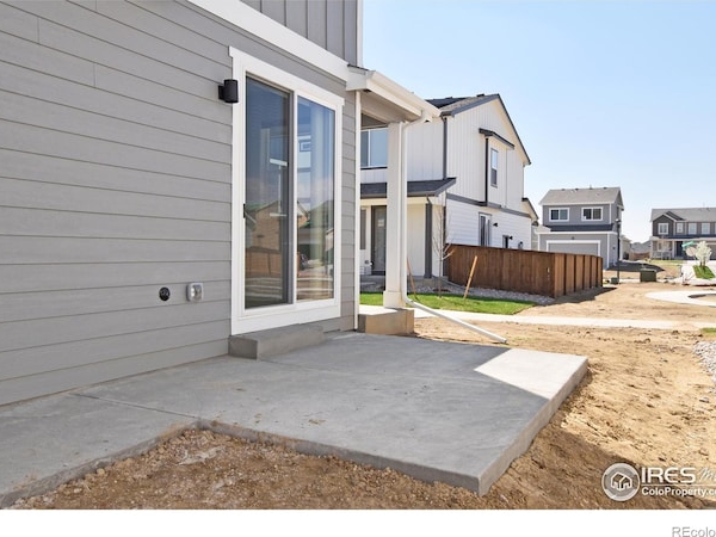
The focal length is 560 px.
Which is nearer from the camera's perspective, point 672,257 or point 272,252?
point 272,252

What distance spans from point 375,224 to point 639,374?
1236 cm

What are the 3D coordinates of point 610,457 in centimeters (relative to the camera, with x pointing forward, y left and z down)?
(317, -144, 108)

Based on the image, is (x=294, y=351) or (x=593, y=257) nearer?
(x=294, y=351)

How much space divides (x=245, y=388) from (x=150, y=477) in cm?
135

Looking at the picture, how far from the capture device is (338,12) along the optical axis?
21.2 feet

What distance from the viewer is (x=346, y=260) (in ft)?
21.6

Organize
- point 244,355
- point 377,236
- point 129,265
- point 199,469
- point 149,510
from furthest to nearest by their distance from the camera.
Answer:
point 377,236, point 244,355, point 129,265, point 199,469, point 149,510

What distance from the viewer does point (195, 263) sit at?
4505 mm

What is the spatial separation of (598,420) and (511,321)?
6.44 metres

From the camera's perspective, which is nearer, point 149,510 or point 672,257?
point 149,510

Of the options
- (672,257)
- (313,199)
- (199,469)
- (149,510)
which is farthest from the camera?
(672,257)

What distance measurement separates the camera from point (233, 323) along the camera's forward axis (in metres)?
4.88

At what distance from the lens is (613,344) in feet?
24.2

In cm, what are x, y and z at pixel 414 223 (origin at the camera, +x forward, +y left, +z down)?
(1737, -177, -140)

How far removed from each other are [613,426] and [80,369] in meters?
3.58

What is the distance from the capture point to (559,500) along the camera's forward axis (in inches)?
97.8

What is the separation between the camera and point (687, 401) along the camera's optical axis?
4770 mm

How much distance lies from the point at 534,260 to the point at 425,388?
1314 centimetres

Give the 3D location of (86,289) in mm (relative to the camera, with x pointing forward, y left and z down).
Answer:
(3678, 1776, 137)

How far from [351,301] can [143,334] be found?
2.94m

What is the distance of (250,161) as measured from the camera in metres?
5.06

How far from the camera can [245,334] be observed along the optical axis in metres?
4.97
